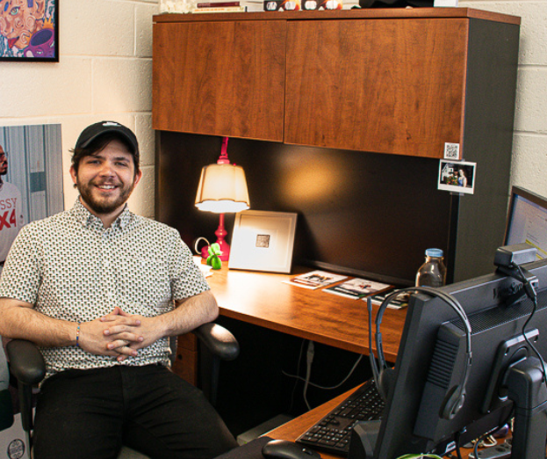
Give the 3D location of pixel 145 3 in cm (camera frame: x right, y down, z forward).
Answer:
(-53, -93, 305)

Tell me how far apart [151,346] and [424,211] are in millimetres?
1081

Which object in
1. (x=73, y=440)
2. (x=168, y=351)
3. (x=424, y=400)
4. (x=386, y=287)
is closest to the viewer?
(x=424, y=400)

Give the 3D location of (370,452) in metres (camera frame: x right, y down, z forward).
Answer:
(0.17, 0.38, 1.29)

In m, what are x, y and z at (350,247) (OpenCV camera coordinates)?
(0.30, 0.07, 2.89)

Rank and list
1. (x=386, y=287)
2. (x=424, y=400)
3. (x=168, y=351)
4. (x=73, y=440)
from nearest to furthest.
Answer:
(x=424, y=400)
(x=73, y=440)
(x=168, y=351)
(x=386, y=287)

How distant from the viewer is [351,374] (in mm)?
3027

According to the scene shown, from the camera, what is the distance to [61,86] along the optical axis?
9.16ft

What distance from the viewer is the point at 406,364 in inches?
45.4

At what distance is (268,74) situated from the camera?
2.60 meters

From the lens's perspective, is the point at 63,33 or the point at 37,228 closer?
the point at 37,228

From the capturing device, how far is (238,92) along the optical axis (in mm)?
2702

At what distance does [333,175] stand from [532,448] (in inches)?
67.6

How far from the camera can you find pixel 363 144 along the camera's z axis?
2.40 metres

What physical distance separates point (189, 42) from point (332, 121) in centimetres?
72

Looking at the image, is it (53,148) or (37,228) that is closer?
(37,228)

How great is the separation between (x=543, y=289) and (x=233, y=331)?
168 cm

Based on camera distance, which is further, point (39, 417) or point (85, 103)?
point (85, 103)

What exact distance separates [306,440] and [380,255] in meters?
1.30

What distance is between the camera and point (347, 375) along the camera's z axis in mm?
3062

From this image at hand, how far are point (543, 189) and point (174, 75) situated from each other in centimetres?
143

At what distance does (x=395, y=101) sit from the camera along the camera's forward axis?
2311 millimetres

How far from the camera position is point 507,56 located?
7.94 ft
